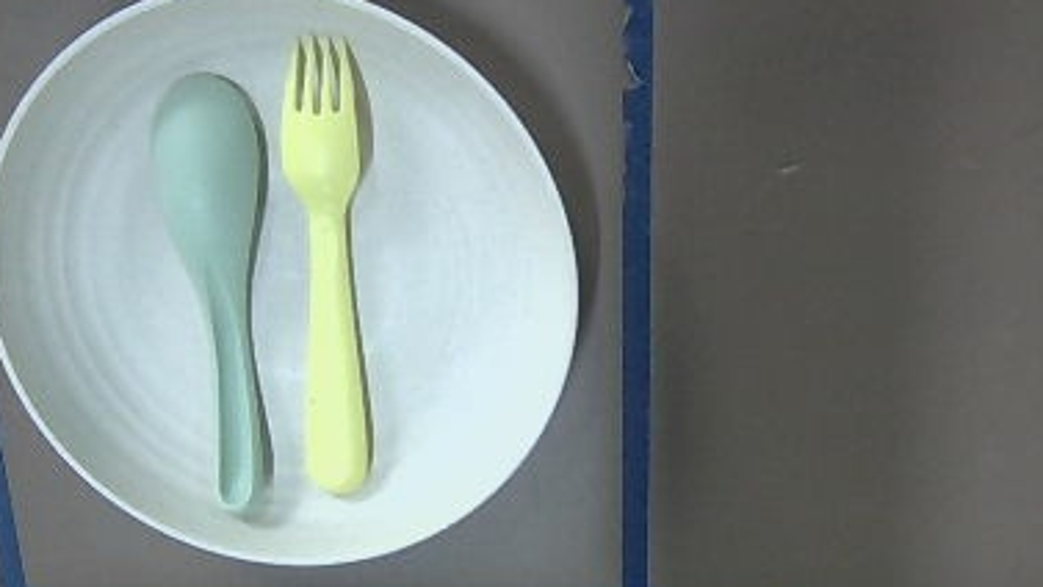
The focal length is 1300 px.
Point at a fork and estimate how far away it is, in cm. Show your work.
Location: (322, 134)
Endpoints: (318, 36), (332, 490)
Span in pixels = sqrt((332 - 318)**2 + (490 - 36)**2) = 454 px
Real span ~ 15.6 cm
Depth = focal length * real span / span in pixels = 1300 * 15.6 / 454 = 44.7 cm
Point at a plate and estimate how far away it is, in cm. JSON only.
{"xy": [463, 231], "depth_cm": 44.4}
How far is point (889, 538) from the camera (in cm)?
47.9
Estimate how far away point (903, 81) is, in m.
0.42
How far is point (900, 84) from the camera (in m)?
0.42
